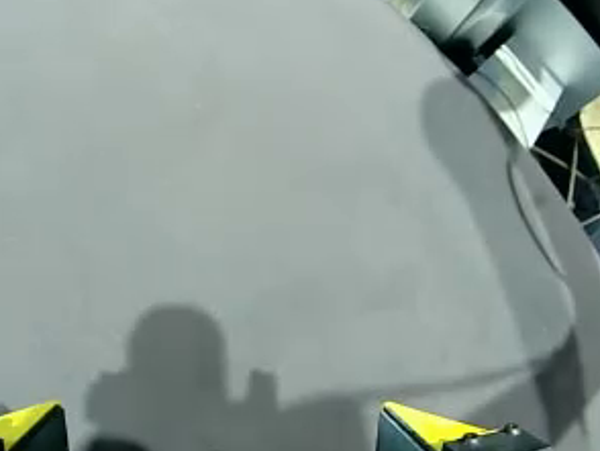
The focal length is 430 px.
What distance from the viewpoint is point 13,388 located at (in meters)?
0.24

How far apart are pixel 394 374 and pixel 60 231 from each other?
0.976 feet

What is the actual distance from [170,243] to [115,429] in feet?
0.48

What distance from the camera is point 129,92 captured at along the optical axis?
0.35 metres

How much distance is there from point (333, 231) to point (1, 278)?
275 millimetres

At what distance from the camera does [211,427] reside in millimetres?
286

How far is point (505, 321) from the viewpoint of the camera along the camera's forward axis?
407 mm

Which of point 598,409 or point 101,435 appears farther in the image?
point 598,409

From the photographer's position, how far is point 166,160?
1.129 feet

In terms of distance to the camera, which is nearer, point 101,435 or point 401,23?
point 101,435

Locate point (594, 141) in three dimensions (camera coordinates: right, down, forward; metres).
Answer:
(1.129, -0.332, 1.342)

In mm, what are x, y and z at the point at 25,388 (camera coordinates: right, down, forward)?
(-194, 116, 248)

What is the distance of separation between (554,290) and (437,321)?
19.1 cm

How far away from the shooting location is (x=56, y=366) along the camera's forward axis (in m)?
0.26

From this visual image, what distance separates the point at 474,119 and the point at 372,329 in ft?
0.98

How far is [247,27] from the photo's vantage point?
0.42 metres

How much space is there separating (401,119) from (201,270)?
266 mm

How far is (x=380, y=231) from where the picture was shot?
0.39 m

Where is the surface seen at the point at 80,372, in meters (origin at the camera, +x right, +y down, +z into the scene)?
(-0.155, 0.104, 0.267)

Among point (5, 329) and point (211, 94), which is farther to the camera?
point (211, 94)

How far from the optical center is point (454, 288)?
39.7cm

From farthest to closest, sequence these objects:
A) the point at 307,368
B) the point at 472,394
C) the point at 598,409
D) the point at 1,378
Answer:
the point at 598,409 > the point at 472,394 > the point at 307,368 > the point at 1,378

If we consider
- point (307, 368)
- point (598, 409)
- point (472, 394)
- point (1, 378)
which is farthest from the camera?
point (598, 409)
